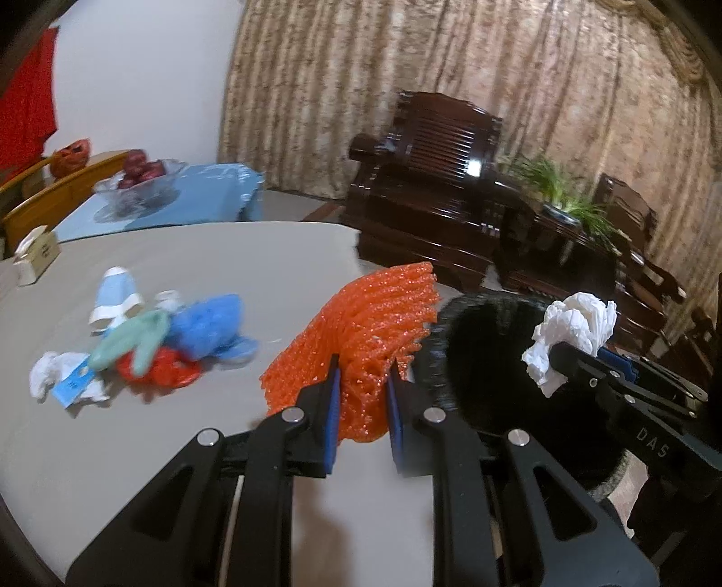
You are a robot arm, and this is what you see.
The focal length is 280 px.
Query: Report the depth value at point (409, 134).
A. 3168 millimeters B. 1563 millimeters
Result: B. 1563 millimeters
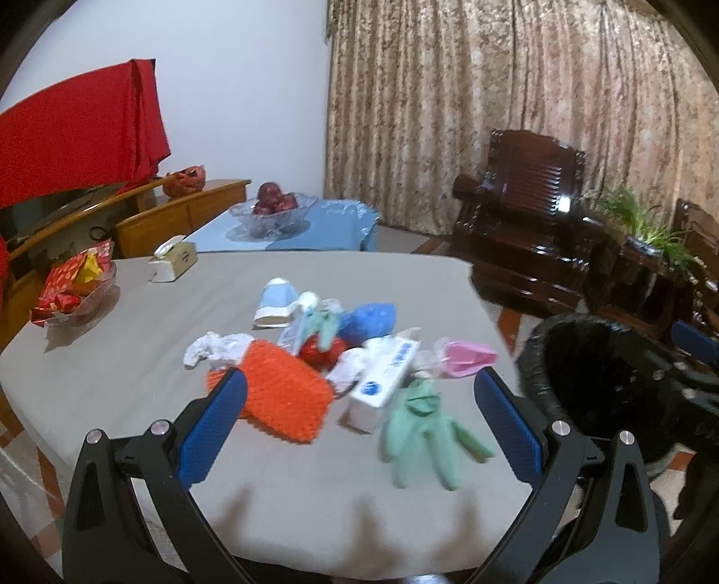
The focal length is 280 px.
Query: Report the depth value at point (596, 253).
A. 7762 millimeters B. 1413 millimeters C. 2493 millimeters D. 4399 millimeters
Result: B. 1413 millimeters
